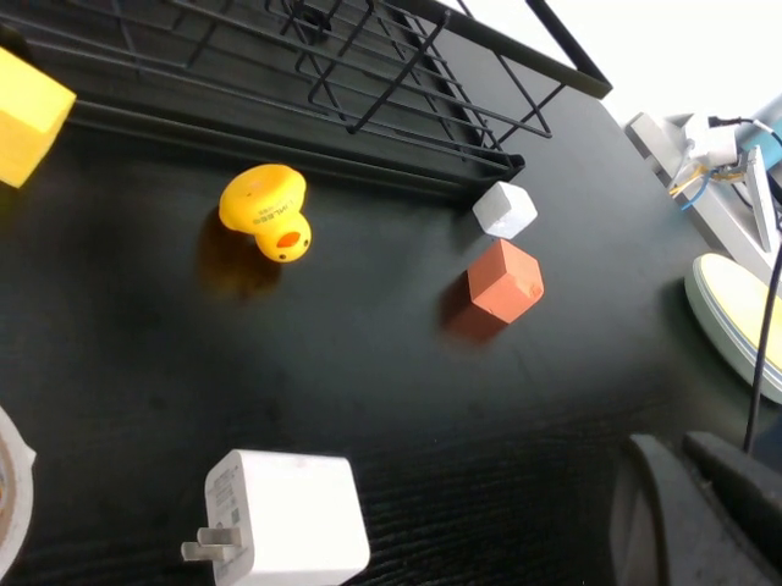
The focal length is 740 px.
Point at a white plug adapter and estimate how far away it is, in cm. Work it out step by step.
Position in the image: (284, 519)
Edge pixels: (207, 517), (363, 517)
Size in the image = 363 - 207 = 156 px
Physical size ~ 5.9 cm
Distance from the camera = focal length * physical size / size in the image = 740 * 5.9 / 156 = 28.0 cm
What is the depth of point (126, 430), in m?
0.285
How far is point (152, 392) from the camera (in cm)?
30.2
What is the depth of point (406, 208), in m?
0.534
